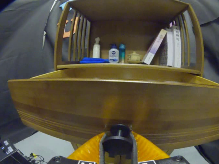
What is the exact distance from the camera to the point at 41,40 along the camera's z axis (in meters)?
0.969

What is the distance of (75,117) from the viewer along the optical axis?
144 millimetres

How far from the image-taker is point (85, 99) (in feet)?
0.436

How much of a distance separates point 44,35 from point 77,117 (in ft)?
4.542

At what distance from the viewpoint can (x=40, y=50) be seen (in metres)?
0.992

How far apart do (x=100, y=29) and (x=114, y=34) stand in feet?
0.397

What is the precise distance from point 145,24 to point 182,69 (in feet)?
1.620

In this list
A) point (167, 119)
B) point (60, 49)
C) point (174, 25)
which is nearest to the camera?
point (167, 119)

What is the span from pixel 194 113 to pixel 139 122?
87 mm

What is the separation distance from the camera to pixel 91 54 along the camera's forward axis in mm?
677

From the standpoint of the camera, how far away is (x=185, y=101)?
4.21 inches

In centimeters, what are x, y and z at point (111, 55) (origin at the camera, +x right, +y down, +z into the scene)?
(0.9, -18.7, 62.5)

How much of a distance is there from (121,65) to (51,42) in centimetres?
111.7

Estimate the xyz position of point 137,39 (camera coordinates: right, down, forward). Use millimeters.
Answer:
(174, -321, 611)

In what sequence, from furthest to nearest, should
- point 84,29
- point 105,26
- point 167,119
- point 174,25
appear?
point 105,26 > point 84,29 > point 174,25 > point 167,119

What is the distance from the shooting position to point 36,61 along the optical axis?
0.964 metres

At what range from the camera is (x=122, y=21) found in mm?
598

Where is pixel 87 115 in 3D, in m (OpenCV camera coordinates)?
(-0.032, 0.053, 0.138)

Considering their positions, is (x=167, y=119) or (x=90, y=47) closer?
(x=167, y=119)

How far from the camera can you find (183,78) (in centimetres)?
31.0

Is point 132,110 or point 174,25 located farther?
point 174,25

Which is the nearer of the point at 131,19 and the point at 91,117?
the point at 91,117

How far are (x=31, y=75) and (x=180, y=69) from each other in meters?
1.278
